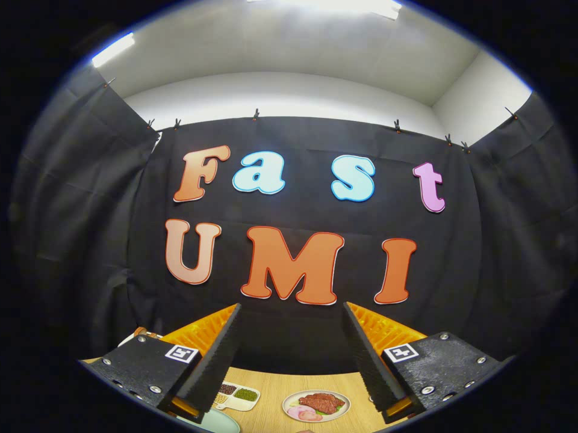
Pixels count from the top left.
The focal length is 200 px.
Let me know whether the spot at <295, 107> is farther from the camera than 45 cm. Yep
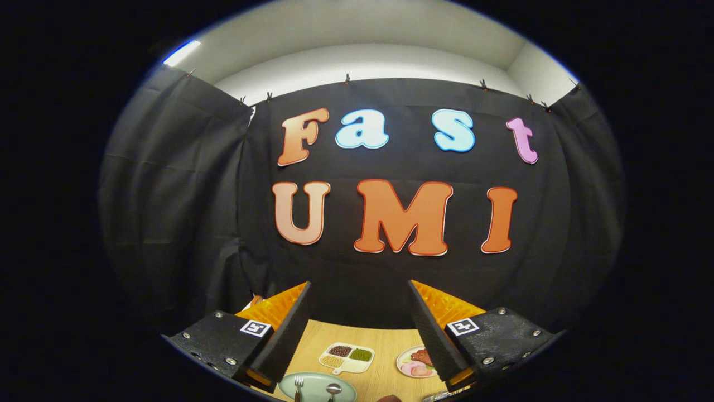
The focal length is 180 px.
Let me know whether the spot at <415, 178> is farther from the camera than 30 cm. Yep
